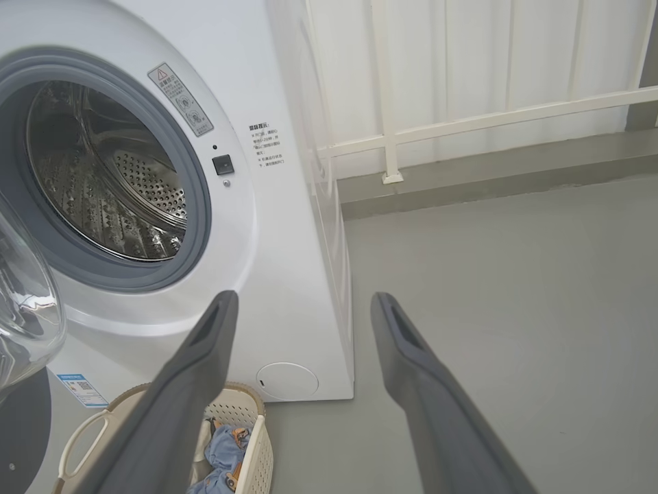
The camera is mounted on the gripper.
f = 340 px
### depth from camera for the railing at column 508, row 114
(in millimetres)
1037

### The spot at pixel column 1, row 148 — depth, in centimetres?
38.1

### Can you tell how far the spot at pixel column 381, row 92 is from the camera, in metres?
1.004

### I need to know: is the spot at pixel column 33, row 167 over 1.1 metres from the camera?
No.

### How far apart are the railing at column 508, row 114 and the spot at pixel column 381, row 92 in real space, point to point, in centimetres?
38.0

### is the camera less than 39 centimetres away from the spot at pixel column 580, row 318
No.

